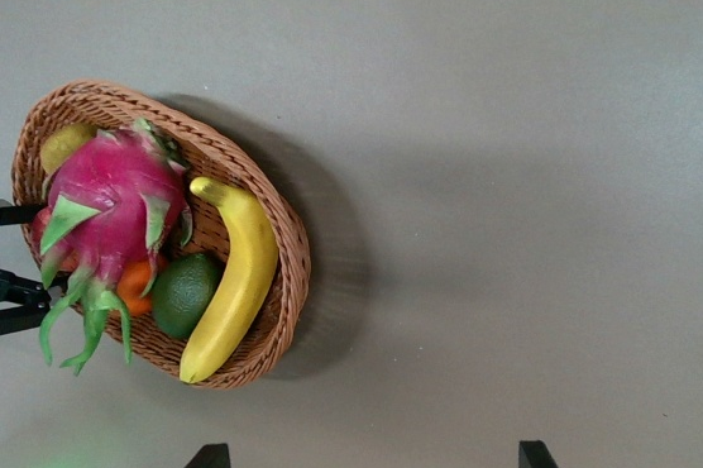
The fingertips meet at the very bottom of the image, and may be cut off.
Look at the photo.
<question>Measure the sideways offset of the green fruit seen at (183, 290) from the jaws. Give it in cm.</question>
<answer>Left by 19.1 cm</answer>
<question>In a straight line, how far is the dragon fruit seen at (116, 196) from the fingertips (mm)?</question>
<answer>360 mm</answer>
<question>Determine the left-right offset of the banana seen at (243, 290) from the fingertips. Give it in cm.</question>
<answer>Left by 13.1 cm</answer>
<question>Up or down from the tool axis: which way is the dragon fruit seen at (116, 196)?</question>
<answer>Up</answer>
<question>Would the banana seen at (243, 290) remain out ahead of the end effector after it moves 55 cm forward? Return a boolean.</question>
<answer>False</answer>
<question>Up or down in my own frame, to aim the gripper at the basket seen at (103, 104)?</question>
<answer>Up</answer>
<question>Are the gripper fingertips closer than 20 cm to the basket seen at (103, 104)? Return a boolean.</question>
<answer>False</answer>
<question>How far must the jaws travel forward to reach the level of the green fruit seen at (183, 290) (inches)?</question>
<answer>11.3 in</answer>
